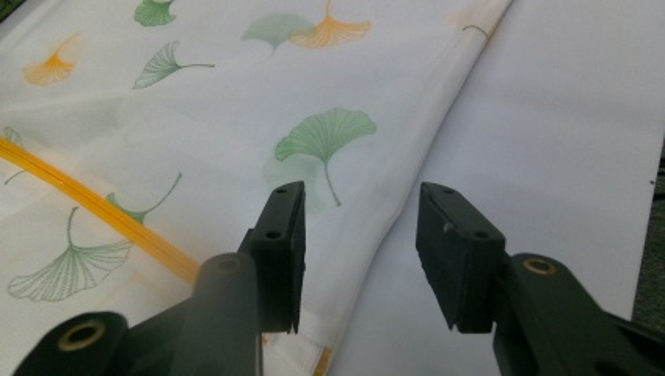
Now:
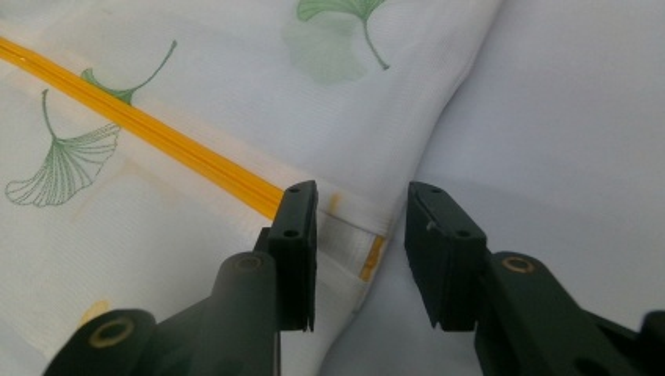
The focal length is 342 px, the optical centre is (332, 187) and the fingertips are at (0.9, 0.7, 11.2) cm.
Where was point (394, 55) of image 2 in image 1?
[345, 194]
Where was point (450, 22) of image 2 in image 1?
[382, 174]
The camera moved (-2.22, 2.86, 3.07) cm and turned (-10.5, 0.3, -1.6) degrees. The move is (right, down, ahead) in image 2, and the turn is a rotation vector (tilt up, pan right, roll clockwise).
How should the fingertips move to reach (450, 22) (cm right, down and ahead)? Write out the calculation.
In image 1: (382, 174)
Lens distortion: small
Without the rotation = (382, 174) rotated by (10.5, -0.3, 1.6) degrees = (383, 112)
Parallax in y = 112 - 22 = 90 px
Pixels from centre = 112 - 187 = -75 px
Depth = (focal length × move down - pixels from centre × move ahead) / parallax = (342 × 2.86 - (-75) × 3.07) / 90 = (978.12 - (-230.25)) / 90 = 1208.37 / 90 = 13.4 cm
Right of the camera = (x - centre x) × depth / focal length = (450 - 332) × 13.4 / 342 = 4.6 cm
Down from the camera = (y - centre y) × depth / focal length = (22 - 187) × 13.4 / 342 = -6.5 cm
Offset = (right, down, depth) - fingertips = (4.6, -6.5, 13.4) - (0.9, 0.7, 11.2) = (3.7, -7.2, 2.2) cm
If I closed now, would that point be between the fingertips? no
